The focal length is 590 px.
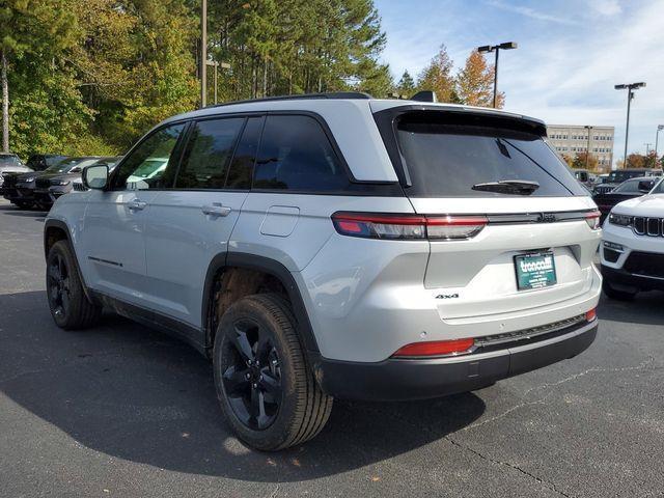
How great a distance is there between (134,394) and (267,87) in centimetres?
4853

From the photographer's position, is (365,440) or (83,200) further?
(83,200)

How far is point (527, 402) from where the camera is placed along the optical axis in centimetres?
382

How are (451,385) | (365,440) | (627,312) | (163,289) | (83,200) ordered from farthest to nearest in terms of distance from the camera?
1. (627,312)
2. (83,200)
3. (163,289)
4. (365,440)
5. (451,385)

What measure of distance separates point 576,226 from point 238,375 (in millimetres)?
1997

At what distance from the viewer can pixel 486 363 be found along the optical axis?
2.69 meters

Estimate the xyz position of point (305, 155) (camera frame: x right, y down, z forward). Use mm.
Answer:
(-135, -480, 3041)

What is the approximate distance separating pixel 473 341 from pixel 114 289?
2.91 metres

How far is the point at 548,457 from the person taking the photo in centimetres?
308

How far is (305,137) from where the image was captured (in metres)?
3.07

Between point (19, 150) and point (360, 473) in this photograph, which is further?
point (19, 150)

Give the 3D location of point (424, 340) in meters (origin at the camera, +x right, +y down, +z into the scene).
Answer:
(0.40, 0.40, 2.56)

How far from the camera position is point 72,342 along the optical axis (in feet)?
16.1

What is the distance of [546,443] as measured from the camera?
10.6 ft

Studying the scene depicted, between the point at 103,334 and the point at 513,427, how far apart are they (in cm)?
350

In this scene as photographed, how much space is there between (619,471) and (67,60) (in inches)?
1377

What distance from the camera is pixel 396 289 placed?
2539mm

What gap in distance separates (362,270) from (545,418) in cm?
180

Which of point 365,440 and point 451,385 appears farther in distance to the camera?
point 365,440

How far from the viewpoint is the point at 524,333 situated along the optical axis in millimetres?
2910

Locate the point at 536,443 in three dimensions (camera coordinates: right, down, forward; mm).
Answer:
(1116, 1059, 3236)

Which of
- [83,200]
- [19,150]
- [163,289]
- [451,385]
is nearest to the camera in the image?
[451,385]

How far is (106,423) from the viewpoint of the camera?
3.38 m
